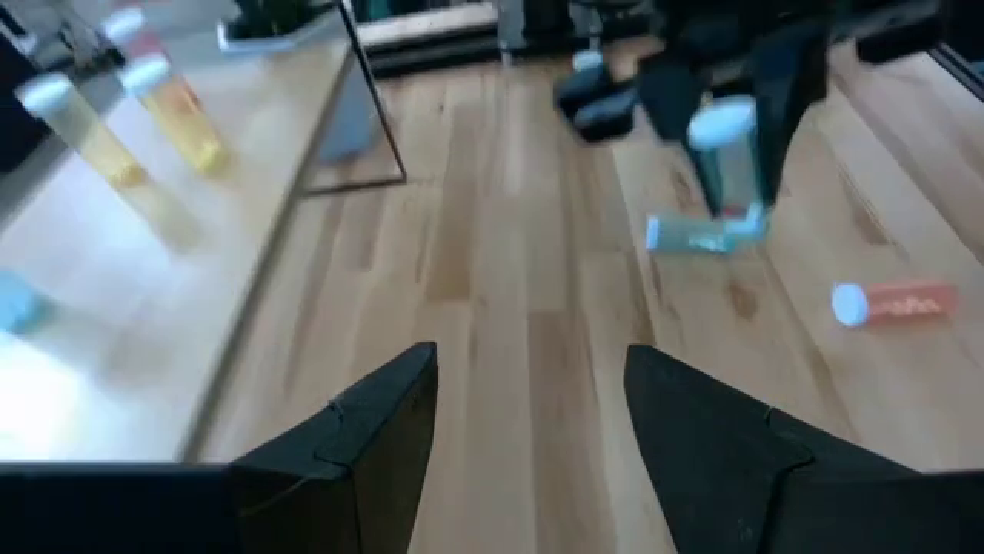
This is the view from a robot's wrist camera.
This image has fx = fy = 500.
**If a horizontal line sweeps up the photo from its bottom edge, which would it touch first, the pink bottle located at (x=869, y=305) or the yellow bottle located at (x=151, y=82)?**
The pink bottle

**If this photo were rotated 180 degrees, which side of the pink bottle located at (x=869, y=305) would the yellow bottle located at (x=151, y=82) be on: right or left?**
Right

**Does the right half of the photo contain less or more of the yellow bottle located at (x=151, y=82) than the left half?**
Less

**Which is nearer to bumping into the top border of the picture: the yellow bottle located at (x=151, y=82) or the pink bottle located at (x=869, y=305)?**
The yellow bottle

